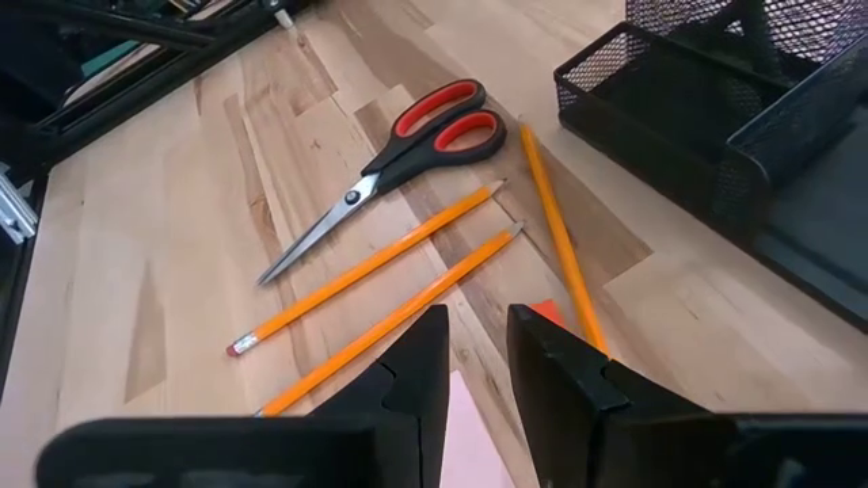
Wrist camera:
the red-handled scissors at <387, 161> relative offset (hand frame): left by 47 mm, up by 4 mm, forward by 194 mm
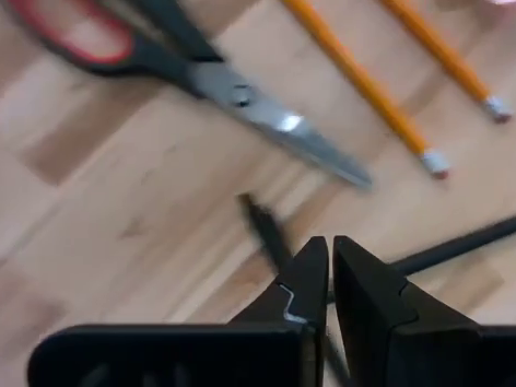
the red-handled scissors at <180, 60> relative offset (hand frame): left by 66 mm, up by 57 mm, forward by 74 mm
